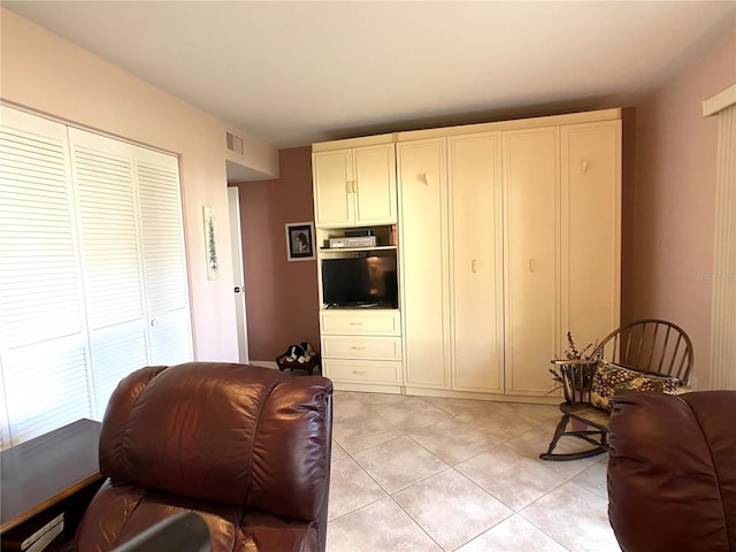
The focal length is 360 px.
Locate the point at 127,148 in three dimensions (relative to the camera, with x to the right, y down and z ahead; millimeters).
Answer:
(-1516, -800, 2238)

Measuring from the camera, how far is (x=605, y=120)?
2785 millimetres

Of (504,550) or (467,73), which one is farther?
(467,73)

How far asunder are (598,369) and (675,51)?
201 cm

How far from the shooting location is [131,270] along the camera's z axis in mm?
2262

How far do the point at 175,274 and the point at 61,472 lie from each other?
62.7 inches

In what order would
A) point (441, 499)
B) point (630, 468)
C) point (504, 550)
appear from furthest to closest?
point (441, 499), point (504, 550), point (630, 468)

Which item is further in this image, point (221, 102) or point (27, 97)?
point (221, 102)

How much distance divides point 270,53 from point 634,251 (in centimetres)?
335

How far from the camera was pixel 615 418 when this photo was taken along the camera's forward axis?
1.00 m

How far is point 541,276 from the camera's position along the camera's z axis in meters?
2.98

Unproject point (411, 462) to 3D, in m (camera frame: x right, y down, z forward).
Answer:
(0.28, 1.20, 2.28)

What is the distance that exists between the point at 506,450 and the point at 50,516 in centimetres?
234

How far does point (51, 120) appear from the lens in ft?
6.00

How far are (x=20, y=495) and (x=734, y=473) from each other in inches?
77.9

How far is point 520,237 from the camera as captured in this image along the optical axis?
299cm

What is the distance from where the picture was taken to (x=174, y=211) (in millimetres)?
2598

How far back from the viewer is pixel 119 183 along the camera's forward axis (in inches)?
86.2

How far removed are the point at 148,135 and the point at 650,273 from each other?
3979 millimetres

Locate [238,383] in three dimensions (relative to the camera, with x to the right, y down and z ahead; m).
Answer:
(-0.38, 0.31, 1.04)

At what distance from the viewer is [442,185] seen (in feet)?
10.2

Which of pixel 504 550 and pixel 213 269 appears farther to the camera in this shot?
pixel 213 269

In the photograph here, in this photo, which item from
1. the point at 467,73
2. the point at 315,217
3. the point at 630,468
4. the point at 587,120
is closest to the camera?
the point at 630,468
